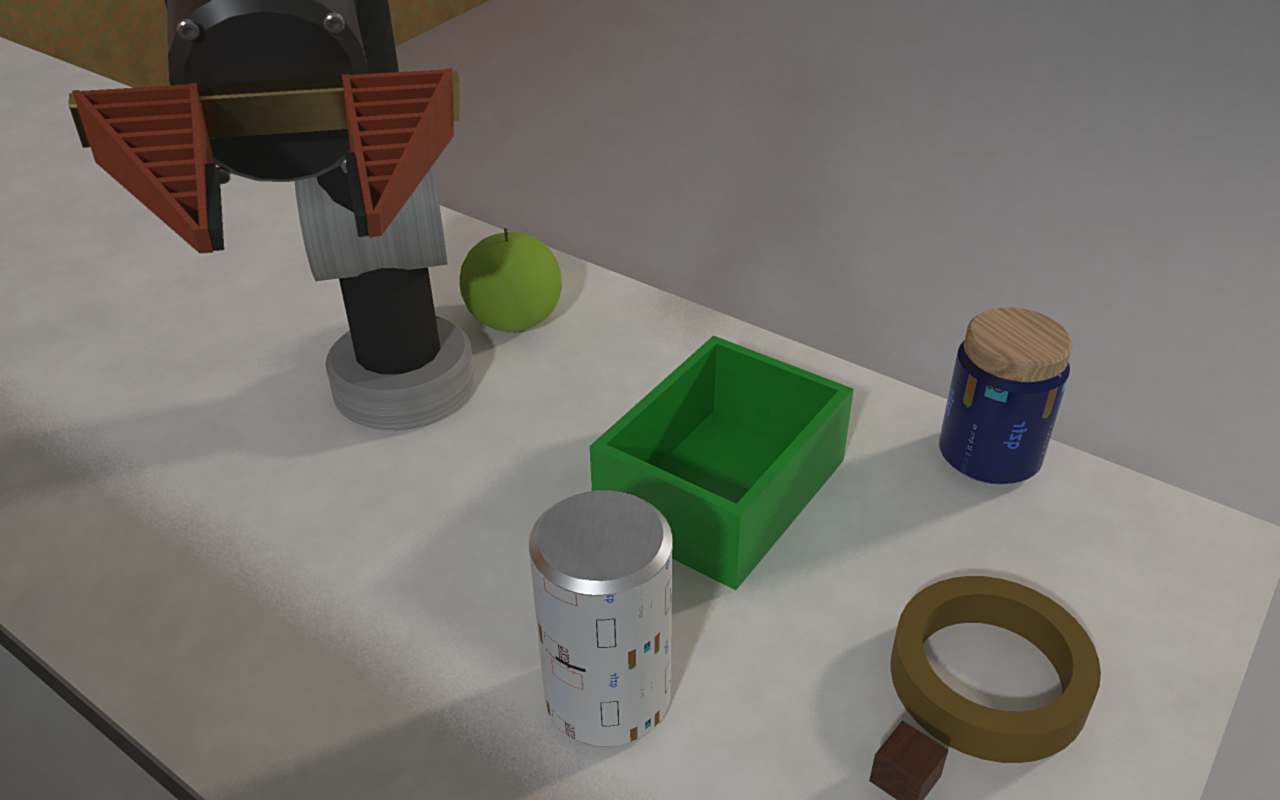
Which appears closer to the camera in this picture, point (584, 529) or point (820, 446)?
point (584, 529)

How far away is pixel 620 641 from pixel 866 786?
0.147 meters

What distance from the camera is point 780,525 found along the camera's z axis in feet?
2.145

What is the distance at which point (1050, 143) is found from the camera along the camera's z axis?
10.089 ft

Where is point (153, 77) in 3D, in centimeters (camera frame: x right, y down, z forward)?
(-132.2, -87.6, 294.0)

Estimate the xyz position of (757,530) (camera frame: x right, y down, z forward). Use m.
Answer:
(0.068, 0.075, 0.622)

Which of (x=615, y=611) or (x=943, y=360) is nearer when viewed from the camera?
(x=615, y=611)

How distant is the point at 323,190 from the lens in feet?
2.139

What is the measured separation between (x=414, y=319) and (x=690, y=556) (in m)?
0.245

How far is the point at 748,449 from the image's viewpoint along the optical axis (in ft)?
2.365

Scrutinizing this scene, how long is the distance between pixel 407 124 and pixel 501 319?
1.753 feet

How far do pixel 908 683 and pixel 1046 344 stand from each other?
0.746 feet

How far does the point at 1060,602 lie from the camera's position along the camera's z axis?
61.9 centimetres

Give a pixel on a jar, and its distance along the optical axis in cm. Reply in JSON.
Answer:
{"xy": [1005, 395], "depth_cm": 64.6}

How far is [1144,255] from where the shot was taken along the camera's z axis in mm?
2592

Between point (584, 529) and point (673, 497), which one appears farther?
point (673, 497)

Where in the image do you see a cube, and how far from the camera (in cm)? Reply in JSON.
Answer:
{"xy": [908, 764], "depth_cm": 50.9}

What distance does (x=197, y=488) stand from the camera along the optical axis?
70.1cm

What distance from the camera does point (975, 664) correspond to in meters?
0.585
